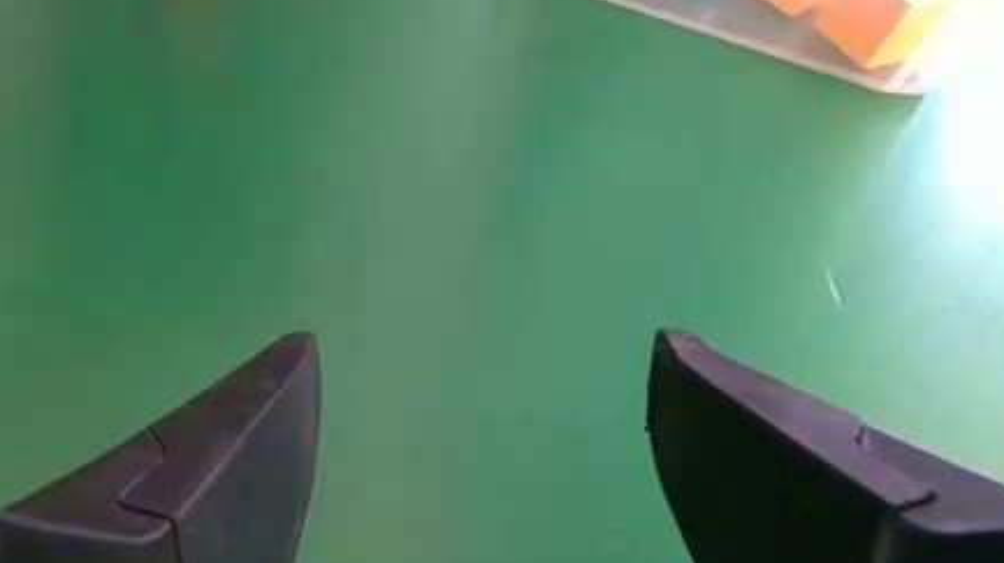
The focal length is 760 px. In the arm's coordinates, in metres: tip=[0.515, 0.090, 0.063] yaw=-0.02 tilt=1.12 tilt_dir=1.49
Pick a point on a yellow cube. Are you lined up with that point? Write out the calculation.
Yellow cube: at (884, 10)
Where the gripper would land if lowered straight down: (429, 540)
Gap right in the picture ≈ 0.163 m
Gap up in the picture ≈ 0.186 m
Picture right, in the arm's axes = (cos(yaw), sin(yaw)) = (cos(-0.02), sin(-0.02)) = (1.000, -0.020)
Picture up, in the arm's axes = (-sin(yaw), cos(yaw)) = (0.020, 1.000)
Move = gap right · picture right + gap up · picture up = 0.163 · (1.000, -0.020) + 0.186 · (0.020, 1.000) = (0.167, 0.183) m
Target = tip + move = (0.515, 0.090) + (0.167, 0.183) = (0.682, 0.273) m
Length of the move = √(0.167² + 0.183²) = 0.248 m
Lined up (within 0.02 m)? 0.248 ≥ 0.02, so no
